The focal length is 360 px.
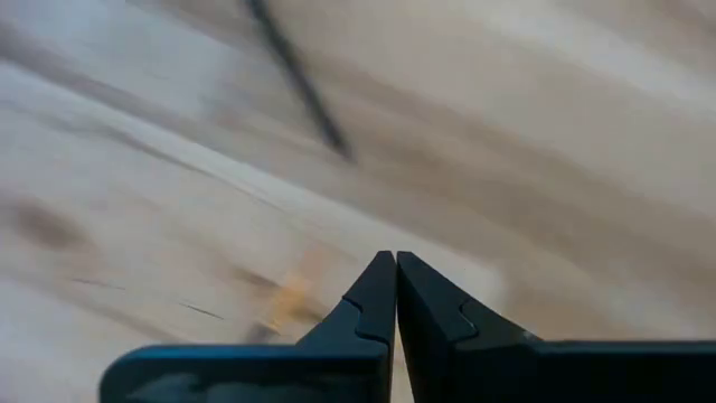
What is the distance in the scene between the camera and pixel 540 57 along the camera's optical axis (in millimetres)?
140

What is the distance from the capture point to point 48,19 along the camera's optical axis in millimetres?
157

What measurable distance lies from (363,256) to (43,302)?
0.519ft

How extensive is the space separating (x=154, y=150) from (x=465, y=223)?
13.9 cm

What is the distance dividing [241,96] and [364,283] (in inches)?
4.30

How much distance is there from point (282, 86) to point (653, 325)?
183mm

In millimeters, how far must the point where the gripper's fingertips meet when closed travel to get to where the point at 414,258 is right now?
12

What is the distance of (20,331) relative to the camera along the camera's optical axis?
177 mm

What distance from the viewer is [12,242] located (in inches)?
6.75

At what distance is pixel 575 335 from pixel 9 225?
0.861ft

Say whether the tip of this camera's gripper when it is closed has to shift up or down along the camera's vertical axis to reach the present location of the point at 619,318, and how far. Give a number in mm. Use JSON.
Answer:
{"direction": "down", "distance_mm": 30}

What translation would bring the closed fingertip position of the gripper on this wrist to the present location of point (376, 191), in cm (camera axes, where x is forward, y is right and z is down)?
(4.3, -0.6, -2.2)

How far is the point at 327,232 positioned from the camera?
0.157 m

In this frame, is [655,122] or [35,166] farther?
[35,166]

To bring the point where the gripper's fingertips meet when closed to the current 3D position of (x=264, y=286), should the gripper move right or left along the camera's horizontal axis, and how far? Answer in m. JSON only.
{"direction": "left", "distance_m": 0.056}

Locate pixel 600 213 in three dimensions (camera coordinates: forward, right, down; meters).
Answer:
(0.145, 0.095, 0.005)

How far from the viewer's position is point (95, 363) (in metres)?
0.175

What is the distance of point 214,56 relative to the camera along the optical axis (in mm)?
152

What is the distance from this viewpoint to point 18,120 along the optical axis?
0.537 feet

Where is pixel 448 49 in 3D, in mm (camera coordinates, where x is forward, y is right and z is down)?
(143, 33, -60)

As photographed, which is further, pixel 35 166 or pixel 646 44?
pixel 35 166

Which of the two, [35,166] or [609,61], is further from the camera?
[35,166]

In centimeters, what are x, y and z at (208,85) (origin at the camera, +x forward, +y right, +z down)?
(15.4, -6.7, -4.9)

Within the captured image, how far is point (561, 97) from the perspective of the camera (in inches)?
5.57

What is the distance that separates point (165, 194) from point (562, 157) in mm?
170
